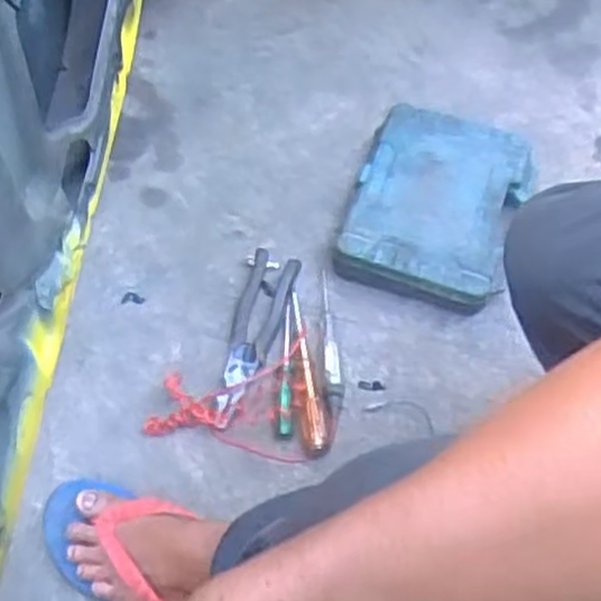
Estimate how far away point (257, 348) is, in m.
0.933
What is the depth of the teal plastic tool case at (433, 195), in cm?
99.6
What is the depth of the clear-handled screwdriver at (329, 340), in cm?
93.8
